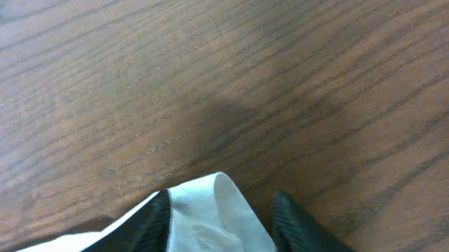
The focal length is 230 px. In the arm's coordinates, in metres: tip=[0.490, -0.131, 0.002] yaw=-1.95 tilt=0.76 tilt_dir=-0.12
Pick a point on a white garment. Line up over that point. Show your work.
White garment: at (215, 225)
Where the gripper would land: (221, 208)
Error right in the image ~ -0.003 m
Error up in the image ~ -0.006 m
Image right, in the arm's axes = (cos(yaw), sin(yaw)) = (cos(-1.95), sin(-1.95)) = (-0.370, -0.929)
Image up, in the arm's axes = (-sin(yaw), cos(yaw)) = (0.929, -0.370)
Move = error right * image right + error up * image up = -0.003 * (-0.370, -0.929) + (-0.006) * (0.929, -0.370) = (-0.004, 0.005) m
Target = tip + move = (0.490, -0.131) + (-0.004, 0.005) = (0.486, -0.126) m
Length of the move = sqrt((-0.004)**2 + 0.005**2) = 0.006 m
Lined up to begin with (within 0.02 m)? 0.006 < 0.02, so yes
